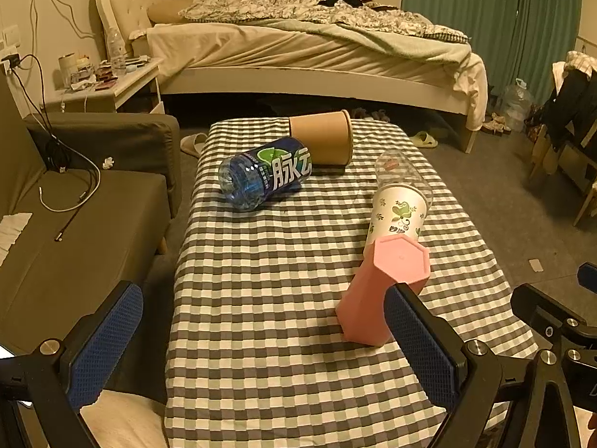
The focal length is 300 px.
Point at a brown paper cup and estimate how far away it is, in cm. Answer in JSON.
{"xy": [322, 142], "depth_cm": 41.7}
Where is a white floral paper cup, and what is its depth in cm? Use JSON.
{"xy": [396, 212], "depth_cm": 29.5}
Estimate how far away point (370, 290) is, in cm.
21.1
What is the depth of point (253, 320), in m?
0.266
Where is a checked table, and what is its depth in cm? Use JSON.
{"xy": [274, 352], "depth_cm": 24.0}
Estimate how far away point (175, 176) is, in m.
0.853
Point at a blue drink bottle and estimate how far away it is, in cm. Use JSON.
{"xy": [261, 171], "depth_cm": 34.9}
